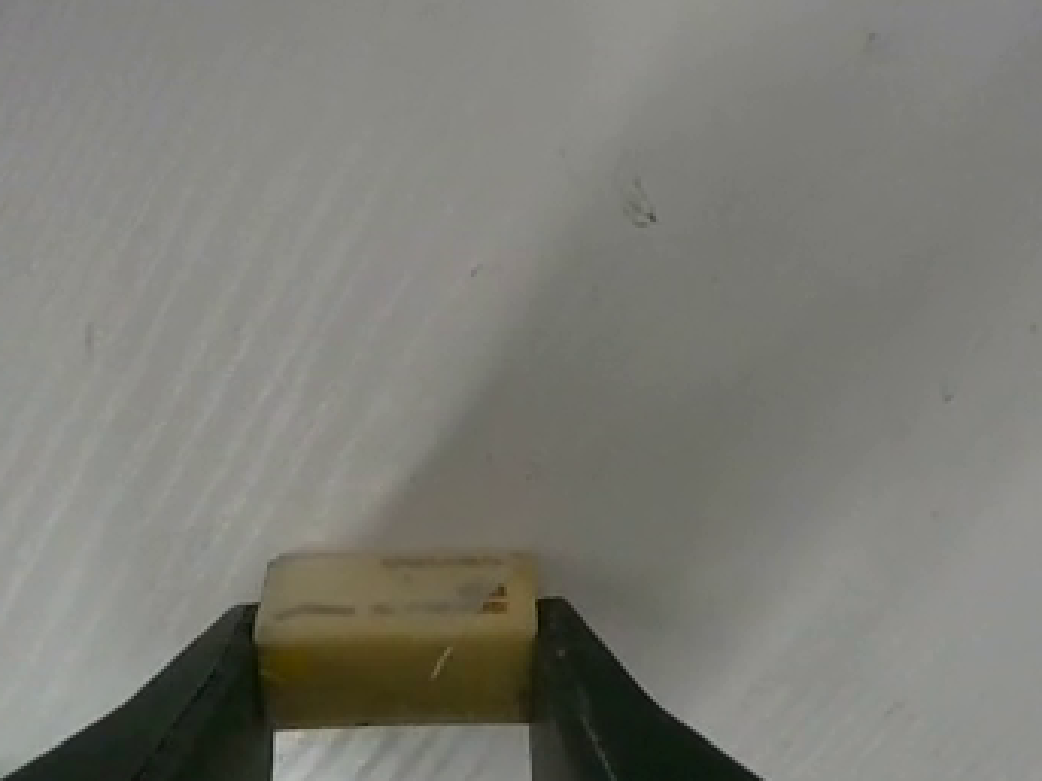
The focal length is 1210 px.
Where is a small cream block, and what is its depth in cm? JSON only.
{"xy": [402, 600], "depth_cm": 13.8}
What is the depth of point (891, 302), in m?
0.141
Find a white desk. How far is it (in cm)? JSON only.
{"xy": [745, 165], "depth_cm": 13.6}
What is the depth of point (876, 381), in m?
0.144
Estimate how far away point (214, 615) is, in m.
0.152
